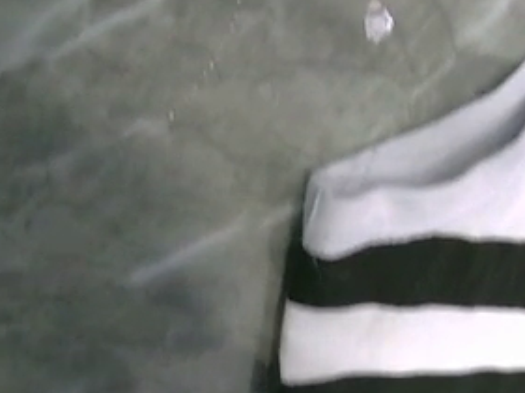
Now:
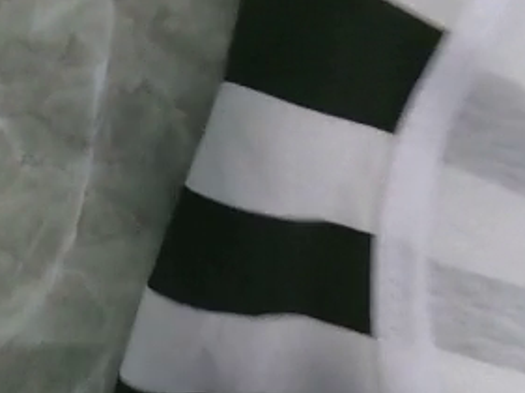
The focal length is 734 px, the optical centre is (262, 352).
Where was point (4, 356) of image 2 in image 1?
[463, 58]
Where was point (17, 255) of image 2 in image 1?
out of view
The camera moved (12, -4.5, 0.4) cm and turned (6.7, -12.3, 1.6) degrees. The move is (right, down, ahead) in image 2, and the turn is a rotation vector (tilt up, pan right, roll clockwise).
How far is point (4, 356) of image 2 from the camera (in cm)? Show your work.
Match in image 1: (463, 58)
Lens distortion: small
Without the rotation = (463, 58) rotated by (-6.7, 12.3, -1.6) degrees = (626, 126)
Disparity in x = 626 - 4 = 622 px
Pixels from centre = 626 - 262 = 364 px
Depth = (focal length * move right - pixels from centre * move ahead) / disparity = (734 * 12 - 364 * 0.4) / 622 = (8808 - 145.6) / 622 = 8662.4 / 622 = 13.9 cm
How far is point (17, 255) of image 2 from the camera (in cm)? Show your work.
Match in image 1: out of view, so can't triangulate
Estimated depth ≈ 13.2 cm
